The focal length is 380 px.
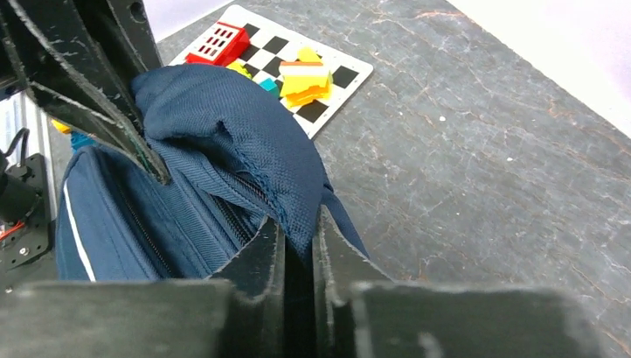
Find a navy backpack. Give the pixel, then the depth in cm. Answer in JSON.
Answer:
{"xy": [225, 133], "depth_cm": 13.7}

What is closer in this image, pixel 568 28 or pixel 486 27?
pixel 568 28

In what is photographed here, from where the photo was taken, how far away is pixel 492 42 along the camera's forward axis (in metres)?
0.553

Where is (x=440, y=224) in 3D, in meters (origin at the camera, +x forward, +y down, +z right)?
(0.443, 0.053, 0.145)

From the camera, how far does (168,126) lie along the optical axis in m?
0.148

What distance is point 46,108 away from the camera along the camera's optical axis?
191 millimetres

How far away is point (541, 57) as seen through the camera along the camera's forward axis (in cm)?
52.2

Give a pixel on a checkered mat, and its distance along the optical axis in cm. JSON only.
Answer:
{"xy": [346, 72], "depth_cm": 58.1}

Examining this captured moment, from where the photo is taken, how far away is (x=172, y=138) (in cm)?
15.5

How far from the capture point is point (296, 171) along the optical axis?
0.122 m

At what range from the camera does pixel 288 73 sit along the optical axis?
56.5 cm

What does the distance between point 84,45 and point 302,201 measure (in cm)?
12.1

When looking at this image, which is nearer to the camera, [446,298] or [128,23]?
[446,298]

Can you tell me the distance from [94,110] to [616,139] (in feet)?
1.751

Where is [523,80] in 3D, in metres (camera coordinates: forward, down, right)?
(0.511, -0.132, 0.281)

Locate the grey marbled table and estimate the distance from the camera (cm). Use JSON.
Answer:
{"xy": [479, 150], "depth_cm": 47.7}

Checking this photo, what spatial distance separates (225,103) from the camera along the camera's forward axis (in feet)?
0.438

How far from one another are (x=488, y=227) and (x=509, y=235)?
2.3 centimetres

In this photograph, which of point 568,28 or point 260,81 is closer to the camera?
point 568,28

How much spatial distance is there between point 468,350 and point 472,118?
51.6cm
